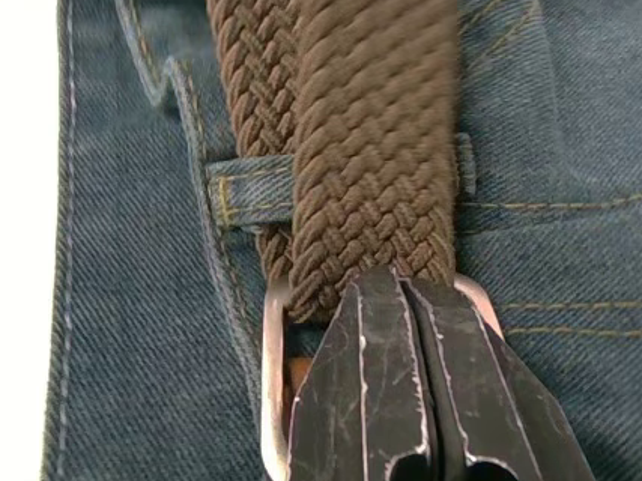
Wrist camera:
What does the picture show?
A dark, scuffed gripper is at the metal buckle of a brown woven belt threaded through a loop on blue denim jeans.
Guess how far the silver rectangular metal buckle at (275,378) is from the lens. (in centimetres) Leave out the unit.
9.3
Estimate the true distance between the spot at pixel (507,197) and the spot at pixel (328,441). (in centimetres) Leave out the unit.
7.0
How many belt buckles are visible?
One
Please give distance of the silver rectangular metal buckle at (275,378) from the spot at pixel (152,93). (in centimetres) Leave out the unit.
7.1
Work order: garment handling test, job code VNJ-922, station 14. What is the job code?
VNJ-922
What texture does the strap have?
A braided weave
